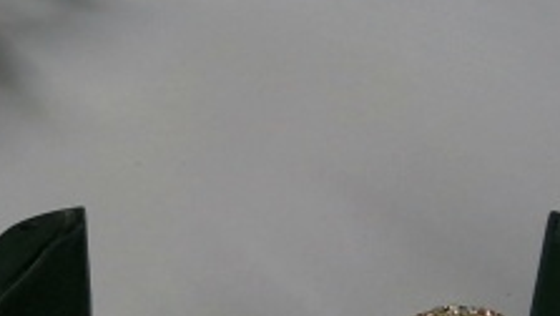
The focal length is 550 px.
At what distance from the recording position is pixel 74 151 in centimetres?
25.3

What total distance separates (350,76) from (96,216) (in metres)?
0.120

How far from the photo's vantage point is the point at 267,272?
0.177 metres

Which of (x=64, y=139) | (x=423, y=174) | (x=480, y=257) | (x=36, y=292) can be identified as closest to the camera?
(x=36, y=292)

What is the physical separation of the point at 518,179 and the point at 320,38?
0.119 metres

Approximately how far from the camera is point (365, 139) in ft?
0.677

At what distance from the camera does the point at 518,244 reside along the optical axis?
159mm

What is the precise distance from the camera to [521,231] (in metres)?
0.162

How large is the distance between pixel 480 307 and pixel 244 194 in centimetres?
9.2

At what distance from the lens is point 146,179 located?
0.226m

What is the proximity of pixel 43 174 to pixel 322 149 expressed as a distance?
132 mm

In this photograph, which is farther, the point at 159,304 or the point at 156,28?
the point at 156,28

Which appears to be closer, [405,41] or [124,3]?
[405,41]

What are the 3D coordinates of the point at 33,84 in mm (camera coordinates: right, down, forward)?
(-142, -43, 311)

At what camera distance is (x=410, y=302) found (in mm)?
156

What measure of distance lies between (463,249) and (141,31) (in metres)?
0.226

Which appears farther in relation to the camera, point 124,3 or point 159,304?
point 124,3

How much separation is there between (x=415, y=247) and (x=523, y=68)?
3.44 inches

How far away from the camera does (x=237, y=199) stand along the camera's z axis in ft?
0.666

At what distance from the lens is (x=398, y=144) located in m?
0.200

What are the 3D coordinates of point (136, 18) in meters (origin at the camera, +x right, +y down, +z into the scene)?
(-0.086, -0.083, 0.329)

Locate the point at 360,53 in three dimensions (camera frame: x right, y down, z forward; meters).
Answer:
(0.035, -0.045, 0.242)

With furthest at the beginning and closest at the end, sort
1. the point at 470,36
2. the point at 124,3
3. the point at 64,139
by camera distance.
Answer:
the point at 124,3, the point at 64,139, the point at 470,36
